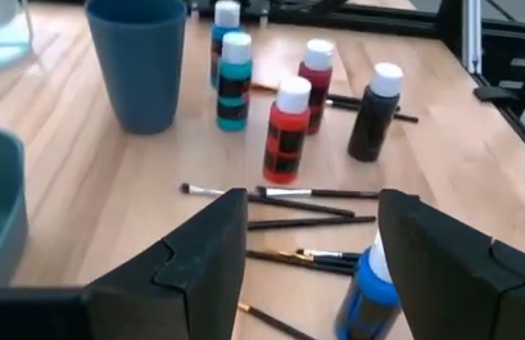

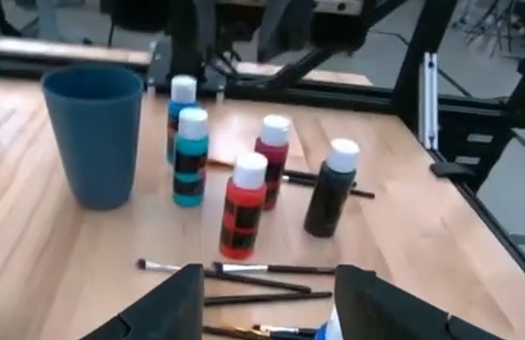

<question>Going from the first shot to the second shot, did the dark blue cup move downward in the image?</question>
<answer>yes</answer>
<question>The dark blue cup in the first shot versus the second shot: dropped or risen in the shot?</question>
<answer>risen</answer>
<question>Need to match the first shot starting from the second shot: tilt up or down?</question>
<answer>down</answer>
